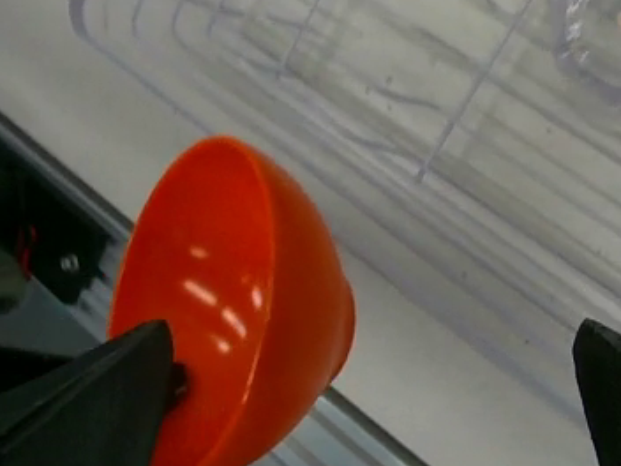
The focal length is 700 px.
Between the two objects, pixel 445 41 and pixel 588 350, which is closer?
pixel 588 350

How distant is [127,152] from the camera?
0.52m

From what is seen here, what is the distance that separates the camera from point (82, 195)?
0.54 meters

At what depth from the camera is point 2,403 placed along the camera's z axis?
0.10 meters

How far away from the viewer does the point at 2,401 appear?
0.10 metres

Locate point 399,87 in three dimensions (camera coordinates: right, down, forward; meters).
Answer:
(0.053, -0.085, 0.403)

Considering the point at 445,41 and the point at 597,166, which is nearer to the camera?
the point at 597,166

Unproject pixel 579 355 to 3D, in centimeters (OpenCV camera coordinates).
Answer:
(5.5, 2.5, 13.8)

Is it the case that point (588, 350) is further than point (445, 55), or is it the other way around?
point (445, 55)

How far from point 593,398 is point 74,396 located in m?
0.09

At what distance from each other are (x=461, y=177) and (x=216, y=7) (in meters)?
0.20

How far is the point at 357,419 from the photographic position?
44.4cm

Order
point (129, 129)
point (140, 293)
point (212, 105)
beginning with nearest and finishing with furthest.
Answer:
point (140, 293) → point (212, 105) → point (129, 129)

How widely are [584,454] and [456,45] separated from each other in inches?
9.39

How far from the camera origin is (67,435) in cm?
10.2

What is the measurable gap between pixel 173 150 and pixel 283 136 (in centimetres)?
9.2

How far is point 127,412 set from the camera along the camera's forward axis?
125 millimetres

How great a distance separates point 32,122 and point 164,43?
14.9cm

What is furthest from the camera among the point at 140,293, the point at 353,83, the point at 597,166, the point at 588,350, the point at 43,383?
the point at 353,83

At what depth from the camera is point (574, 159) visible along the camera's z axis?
0.36m

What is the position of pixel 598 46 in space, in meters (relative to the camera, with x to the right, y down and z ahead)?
(0.106, -0.069, 0.245)

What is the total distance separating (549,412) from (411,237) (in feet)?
0.41

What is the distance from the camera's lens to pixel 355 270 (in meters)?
0.43
